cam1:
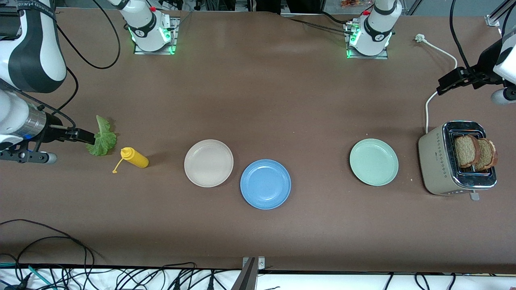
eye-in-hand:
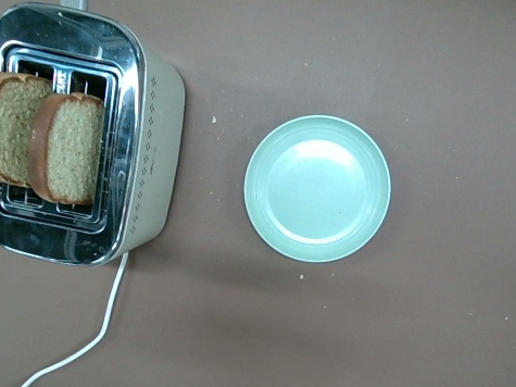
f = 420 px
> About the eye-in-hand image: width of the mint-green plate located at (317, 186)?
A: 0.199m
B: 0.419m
A
